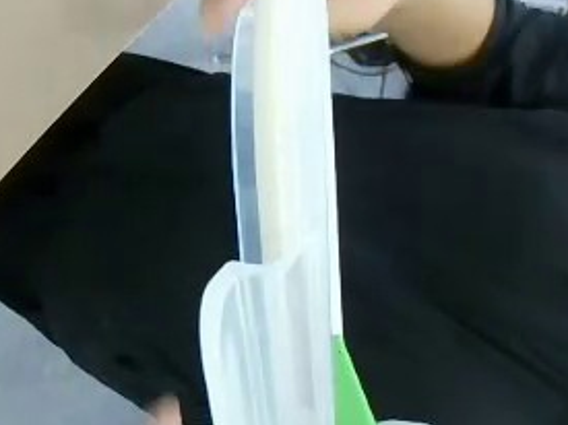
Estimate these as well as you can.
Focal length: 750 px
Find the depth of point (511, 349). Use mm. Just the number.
471

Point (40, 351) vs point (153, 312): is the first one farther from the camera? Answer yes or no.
yes

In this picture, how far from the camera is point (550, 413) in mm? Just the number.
452

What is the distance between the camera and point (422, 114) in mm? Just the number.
576

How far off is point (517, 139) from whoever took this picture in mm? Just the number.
531

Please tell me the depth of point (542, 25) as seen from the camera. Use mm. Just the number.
587

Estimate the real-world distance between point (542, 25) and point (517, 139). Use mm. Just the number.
124

